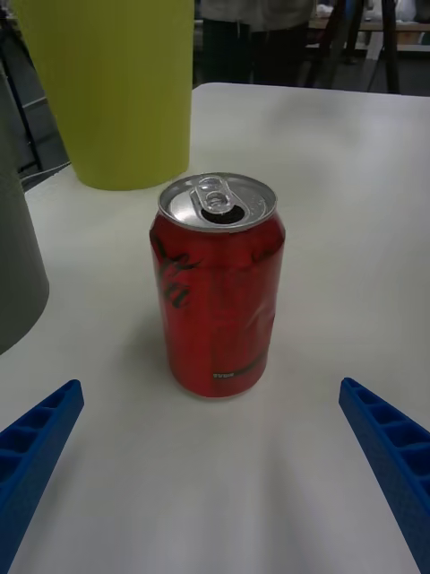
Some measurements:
Q1. For this image, determine the depth of the spot at x=118, y=21.
A) 15.6 centimetres
B) 32.1 centimetres
C) 7.6 centimetres
A1. B) 32.1 centimetres

Q2. Kindly provide the distance between the spot at x=284, y=168 and the can at x=218, y=286.
A) 72.1 centimetres
B) 38.9 centimetres
A2. B) 38.9 centimetres

Q3. distance the spot at x=141, y=262 and the spot at x=265, y=284
A) 11.3 centimetres
B) 19.2 centimetres
A3. B) 19.2 centimetres

Q4. Estimate depth: the can at x=218, y=286.
A) 6.6 centimetres
B) 16.0 centimetres
C) 10.3 centimetres
D) 24.8 centimetres
A4. B) 16.0 centimetres

Q5. What depth does the camera see the spot at x=265, y=284 at?
A) 17.0 centimetres
B) 71.8 centimetres
C) 44.4 centimetres
D) 27.5 centimetres
A5. A) 17.0 centimetres

Q6. What's the camera-distance offset of the spot at x=141, y=262 beyond the spot at x=287, y=381?
A) 9.9 centimetres
B) 14.4 centimetres
A6. A) 9.9 centimetres

Q7. What distance separates the spot at x=284, y=168 from the camera?
A) 24.5 centimetres
B) 12.1 centimetres
C) 6.0 centimetres
D) 49.6 centimetres
A7. D) 49.6 centimetres

